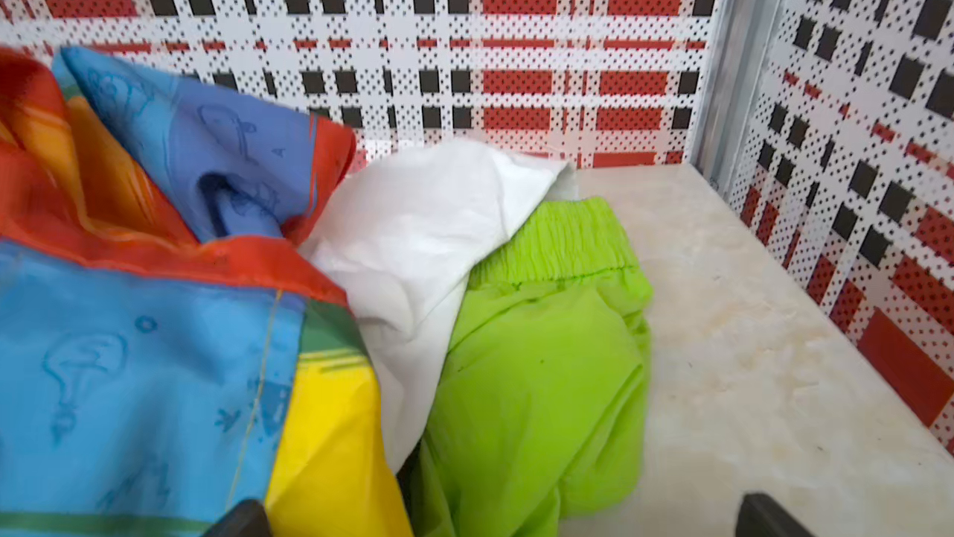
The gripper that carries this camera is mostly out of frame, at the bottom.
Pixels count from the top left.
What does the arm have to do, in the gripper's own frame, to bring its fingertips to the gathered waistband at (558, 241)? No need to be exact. The fingertips will meet the gathered waistband at (558, 241) after a gripper-frame move of 3 centimetres to the right, 4 centimetres down and 19 centimetres forward.
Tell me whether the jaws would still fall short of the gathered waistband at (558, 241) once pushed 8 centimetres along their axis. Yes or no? Yes
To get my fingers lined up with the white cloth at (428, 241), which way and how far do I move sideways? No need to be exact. Roughly 4 centimetres to the left for the white cloth at (428, 241).
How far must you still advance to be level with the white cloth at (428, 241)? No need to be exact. Looks like 16 centimetres.
